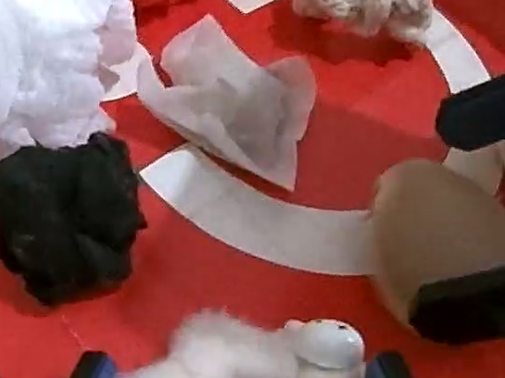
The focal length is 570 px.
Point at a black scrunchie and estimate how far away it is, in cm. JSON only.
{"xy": [67, 219], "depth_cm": 12.5}
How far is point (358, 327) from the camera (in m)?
0.151
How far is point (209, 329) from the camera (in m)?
0.133
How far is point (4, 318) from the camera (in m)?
0.143
